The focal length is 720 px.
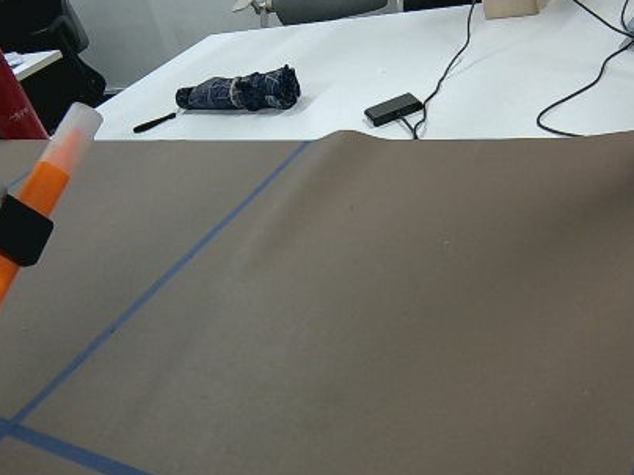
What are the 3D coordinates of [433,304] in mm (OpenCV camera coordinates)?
(78, 45, 480)

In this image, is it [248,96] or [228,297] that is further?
[248,96]

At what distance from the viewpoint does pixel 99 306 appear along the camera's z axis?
614 millimetres

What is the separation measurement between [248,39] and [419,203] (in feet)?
3.573

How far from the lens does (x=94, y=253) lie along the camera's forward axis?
0.698m

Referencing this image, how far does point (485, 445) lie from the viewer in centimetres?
37.4

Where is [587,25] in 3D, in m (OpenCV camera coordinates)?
(0.406, -0.318, 1.066)

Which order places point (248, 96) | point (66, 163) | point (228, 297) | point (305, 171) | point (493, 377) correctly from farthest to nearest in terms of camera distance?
point (248, 96) → point (305, 171) → point (228, 297) → point (493, 377) → point (66, 163)

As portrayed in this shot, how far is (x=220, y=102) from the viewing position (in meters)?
1.222

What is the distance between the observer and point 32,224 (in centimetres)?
30.9

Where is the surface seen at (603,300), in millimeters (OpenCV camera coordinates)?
(174, 38, 433)

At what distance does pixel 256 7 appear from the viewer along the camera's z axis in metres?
2.563

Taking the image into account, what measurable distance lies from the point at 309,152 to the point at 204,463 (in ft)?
1.251

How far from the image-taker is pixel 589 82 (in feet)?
3.004

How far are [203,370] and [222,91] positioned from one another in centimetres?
79.0

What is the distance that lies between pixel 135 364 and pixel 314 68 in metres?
0.859

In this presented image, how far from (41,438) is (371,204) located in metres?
0.305

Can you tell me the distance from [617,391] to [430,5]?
1.175 meters

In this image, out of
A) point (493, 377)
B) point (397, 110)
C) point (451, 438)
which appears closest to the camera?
point (451, 438)

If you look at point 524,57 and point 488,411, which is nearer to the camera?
point 488,411

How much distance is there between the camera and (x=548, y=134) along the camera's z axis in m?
0.839

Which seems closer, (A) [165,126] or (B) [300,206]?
(B) [300,206]

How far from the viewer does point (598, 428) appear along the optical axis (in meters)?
0.361
